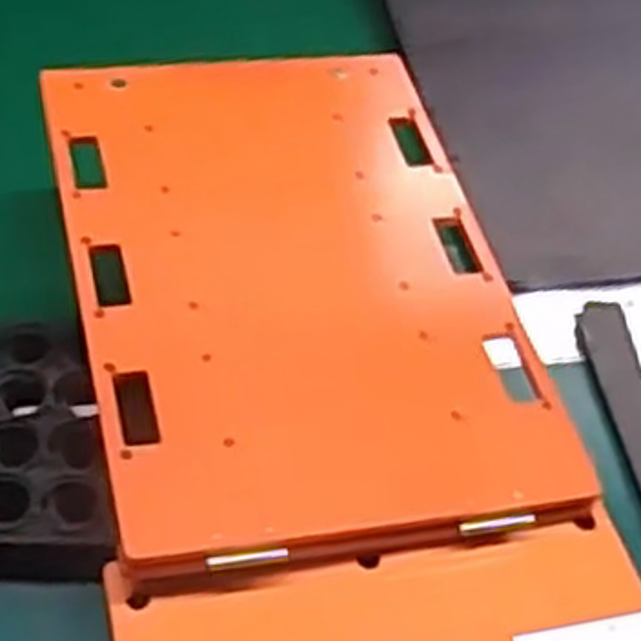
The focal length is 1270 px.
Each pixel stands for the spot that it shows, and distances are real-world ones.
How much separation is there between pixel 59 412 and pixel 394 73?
8.31 inches

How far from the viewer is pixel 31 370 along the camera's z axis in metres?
0.471

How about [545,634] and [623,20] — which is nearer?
[545,634]

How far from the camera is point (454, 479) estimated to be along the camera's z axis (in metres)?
0.430

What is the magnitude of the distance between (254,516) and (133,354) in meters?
0.072

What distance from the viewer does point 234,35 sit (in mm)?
837

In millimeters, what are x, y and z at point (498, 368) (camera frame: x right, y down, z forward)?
(63, 17, 458)

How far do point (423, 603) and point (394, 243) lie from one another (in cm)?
14.4

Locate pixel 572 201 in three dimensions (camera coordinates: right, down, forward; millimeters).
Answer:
(122, -58, 623)

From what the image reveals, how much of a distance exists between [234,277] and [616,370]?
0.539 feet

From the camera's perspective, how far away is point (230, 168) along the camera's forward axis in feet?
1.643

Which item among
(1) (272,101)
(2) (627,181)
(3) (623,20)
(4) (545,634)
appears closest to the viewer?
(4) (545,634)

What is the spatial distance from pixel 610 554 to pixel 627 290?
0.159m

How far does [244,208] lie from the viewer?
48.9cm

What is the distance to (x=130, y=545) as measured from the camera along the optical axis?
15.32 inches

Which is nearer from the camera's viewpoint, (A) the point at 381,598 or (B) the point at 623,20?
(A) the point at 381,598

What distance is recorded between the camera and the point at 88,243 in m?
0.465

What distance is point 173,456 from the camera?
0.413 metres

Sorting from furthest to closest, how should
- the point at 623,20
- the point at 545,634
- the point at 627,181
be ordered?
1. the point at 623,20
2. the point at 627,181
3. the point at 545,634

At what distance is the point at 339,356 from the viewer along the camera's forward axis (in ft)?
1.492

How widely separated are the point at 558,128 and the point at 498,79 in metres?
0.042

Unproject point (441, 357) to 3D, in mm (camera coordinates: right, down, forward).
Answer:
(43, 13, 459)

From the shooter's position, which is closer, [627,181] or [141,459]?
[141,459]
